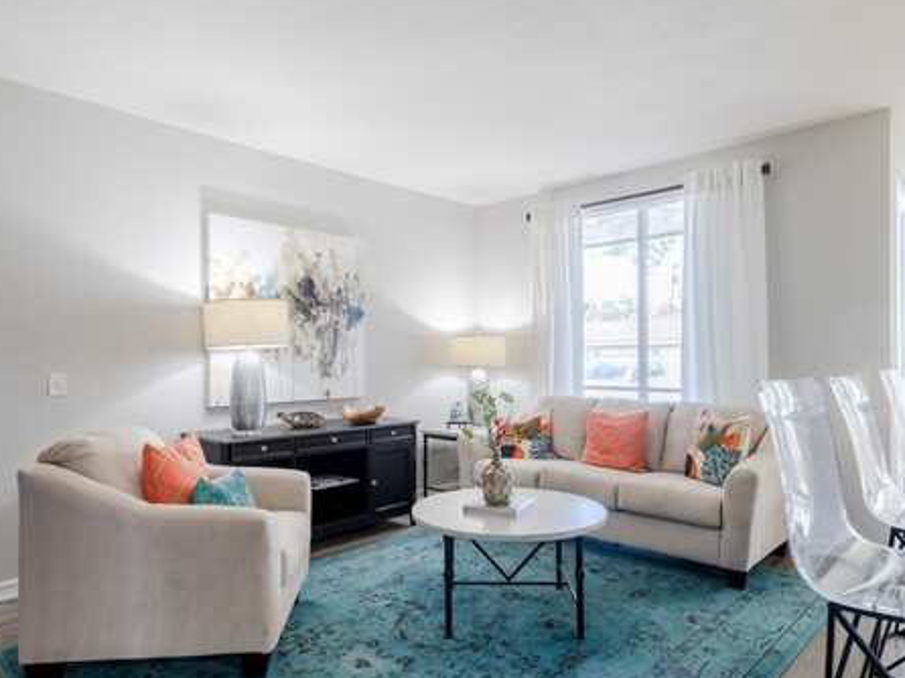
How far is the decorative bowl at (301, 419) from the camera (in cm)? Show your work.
Edges: (278, 418), (326, 418)
Physical size ~ 30.4 cm
Apparent size = 326 - 278 = 48 px
Focal length ~ 630 px
Depth = focal length * physical size / apparent size = 630 * 30.4 / 48 = 399.0 cm
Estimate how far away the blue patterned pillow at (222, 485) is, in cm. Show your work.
Edges: (190, 496), (254, 496)
Physical size ~ 25.5 cm
Apparent size = 254 - 190 = 64 px
Depth = focal length * physical size / apparent size = 630 * 25.5 / 64 = 251.0 cm
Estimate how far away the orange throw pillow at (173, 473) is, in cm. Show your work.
Edges: (140, 473), (205, 473)
Physical size ~ 26.0 cm
Apparent size = 205 - 140 = 65 px
Depth = focal length * physical size / apparent size = 630 * 26.0 / 65 = 252.0 cm
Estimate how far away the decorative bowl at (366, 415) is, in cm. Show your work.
Edges: (342, 414), (385, 411)
Physical size ~ 29.8 cm
Apparent size = sqrt((385 - 342)**2 + (414 - 411)**2) = 43 px
Depth = focal length * physical size / apparent size = 630 * 29.8 / 43 = 436.6 cm
